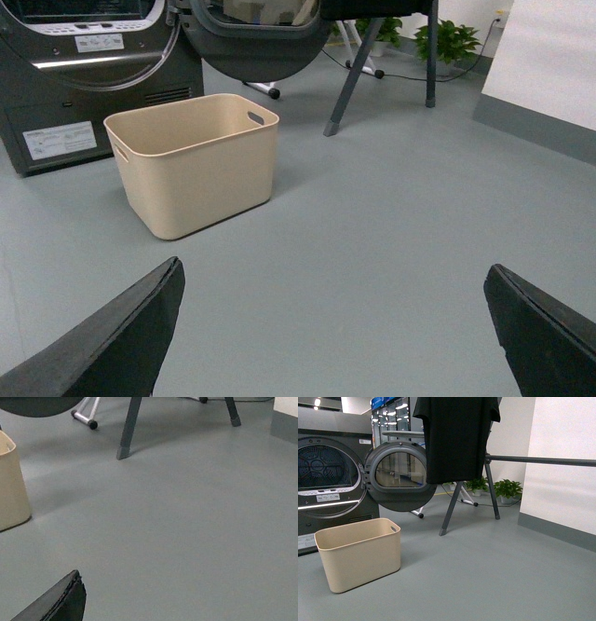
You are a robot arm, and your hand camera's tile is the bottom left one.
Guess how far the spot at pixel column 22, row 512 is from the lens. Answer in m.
I'd estimate 1.079 m.
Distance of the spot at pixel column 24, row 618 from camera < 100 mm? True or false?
True.
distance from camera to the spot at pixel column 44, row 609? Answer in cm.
It's about 8.4 cm away.
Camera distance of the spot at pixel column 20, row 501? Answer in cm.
106.6 cm, roughly.
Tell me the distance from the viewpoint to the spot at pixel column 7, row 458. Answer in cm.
Around 100.5 cm.
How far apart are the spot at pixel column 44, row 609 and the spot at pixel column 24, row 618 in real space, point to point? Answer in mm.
~5 mm
